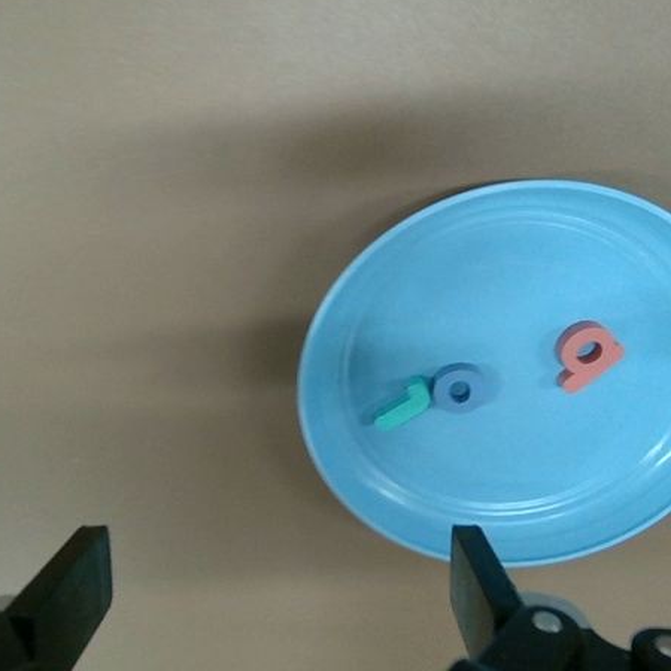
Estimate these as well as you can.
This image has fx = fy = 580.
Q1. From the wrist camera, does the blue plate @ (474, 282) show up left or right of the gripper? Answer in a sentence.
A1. I'm going with right.

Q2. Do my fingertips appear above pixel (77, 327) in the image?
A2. No.

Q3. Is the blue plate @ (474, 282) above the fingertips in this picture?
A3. Yes.

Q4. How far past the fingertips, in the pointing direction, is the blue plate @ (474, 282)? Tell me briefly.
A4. 10.1 cm ahead.

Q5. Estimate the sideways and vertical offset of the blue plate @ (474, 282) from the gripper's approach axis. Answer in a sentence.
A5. Go 8.0 cm to the right and 7.0 cm up.

